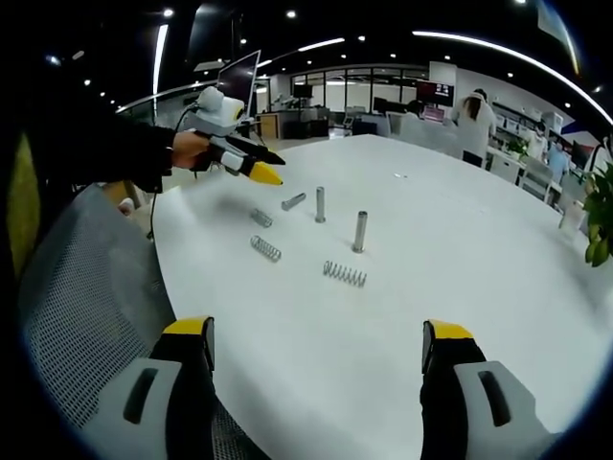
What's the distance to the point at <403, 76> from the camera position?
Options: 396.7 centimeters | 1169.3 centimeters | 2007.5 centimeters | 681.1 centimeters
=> 396.7 centimeters
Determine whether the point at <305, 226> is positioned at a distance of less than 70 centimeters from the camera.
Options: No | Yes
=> Yes
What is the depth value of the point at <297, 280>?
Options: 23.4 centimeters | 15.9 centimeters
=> 23.4 centimeters
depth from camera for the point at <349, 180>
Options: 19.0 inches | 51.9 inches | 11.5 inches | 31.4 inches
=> 19.0 inches
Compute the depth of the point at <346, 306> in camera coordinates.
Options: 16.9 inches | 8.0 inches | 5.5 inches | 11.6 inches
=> 8.0 inches
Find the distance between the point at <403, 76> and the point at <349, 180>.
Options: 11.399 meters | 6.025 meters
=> 6.025 meters
